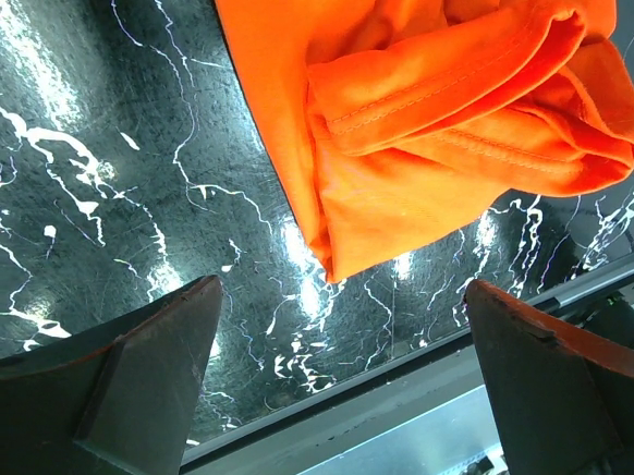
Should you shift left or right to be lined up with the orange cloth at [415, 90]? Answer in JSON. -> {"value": "right"}
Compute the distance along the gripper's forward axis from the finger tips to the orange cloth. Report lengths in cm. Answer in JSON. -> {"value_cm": 7.6}
